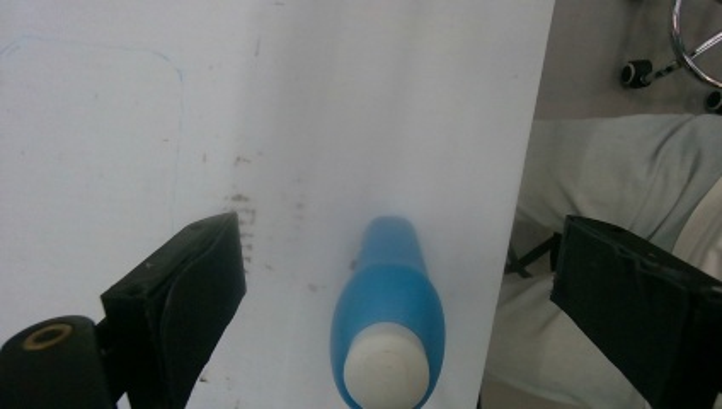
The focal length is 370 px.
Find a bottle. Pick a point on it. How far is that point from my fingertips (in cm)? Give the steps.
Where the fingertips would meet: at (392, 229), depth ≈ 11.4 cm
Bottle: at (390, 328), depth ≈ 14.5 cm
Ahead = object depth − fingertip depth = 14.5 − 11.4 = 3.1 cm
Right of the fingertips ≈ 0.2 cm
Down from the fingertips ≈ 4.1 cm
Straight-line distance = √(ahead² + right² + down²) = √(3.1² + 0.2² + 4.1²) = 5.1 cm
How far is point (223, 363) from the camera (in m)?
0.350
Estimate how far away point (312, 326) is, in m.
0.339
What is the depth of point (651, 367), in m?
0.068
